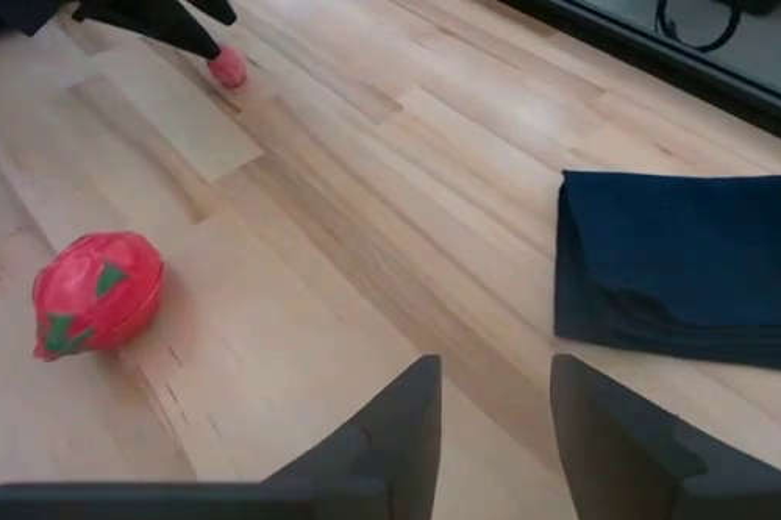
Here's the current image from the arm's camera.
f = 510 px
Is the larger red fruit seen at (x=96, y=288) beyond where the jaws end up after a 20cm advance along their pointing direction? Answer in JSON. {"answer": false}
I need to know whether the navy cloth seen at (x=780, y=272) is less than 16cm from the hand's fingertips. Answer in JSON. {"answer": false}
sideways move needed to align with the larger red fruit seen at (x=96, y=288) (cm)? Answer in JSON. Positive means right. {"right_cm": -17.4}
